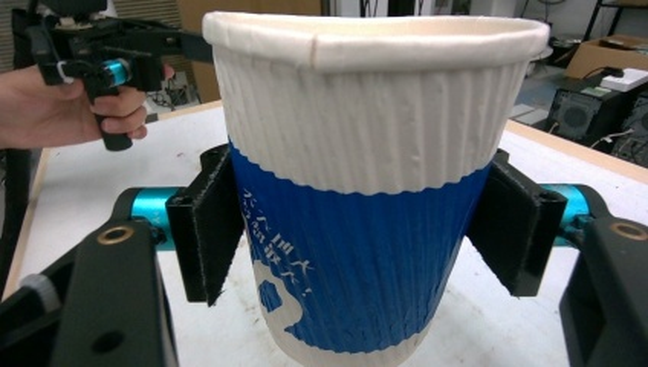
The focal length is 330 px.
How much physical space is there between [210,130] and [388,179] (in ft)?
1.422

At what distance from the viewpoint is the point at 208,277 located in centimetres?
8.1

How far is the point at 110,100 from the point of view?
28.6 centimetres

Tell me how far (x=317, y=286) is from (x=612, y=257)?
0.195 ft

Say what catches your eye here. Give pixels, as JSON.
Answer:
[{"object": "blue band", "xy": [361, 265]}]

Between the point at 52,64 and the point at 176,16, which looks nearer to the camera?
the point at 52,64

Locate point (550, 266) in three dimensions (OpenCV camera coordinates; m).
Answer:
(0.163, 0.060, 0.236)

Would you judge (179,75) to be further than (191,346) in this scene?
Yes

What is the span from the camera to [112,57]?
0.218 m

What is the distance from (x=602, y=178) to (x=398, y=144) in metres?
0.369

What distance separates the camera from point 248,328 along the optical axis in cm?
20.8

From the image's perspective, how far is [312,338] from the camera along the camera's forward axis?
0.092 m

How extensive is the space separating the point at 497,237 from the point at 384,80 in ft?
0.194

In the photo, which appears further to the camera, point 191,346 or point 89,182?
point 89,182

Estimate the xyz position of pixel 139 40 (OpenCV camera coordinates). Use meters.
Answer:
(-0.152, -0.118, 0.273)

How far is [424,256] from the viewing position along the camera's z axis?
0.078 m

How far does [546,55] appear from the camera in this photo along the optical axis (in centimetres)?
264.9

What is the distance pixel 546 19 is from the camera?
114.95 inches
